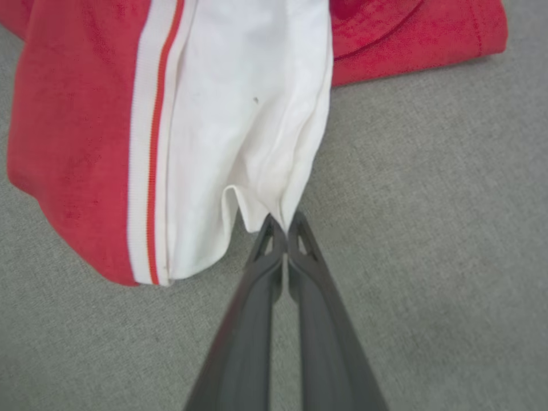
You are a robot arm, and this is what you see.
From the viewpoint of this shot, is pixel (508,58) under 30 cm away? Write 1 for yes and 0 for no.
1
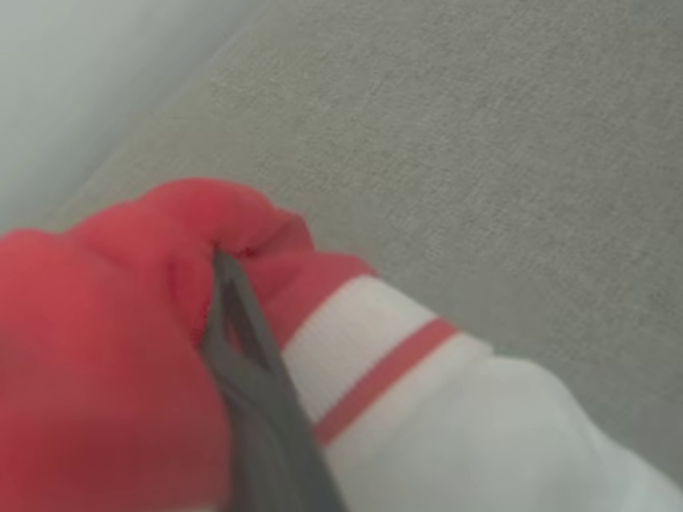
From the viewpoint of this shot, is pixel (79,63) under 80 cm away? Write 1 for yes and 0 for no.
1
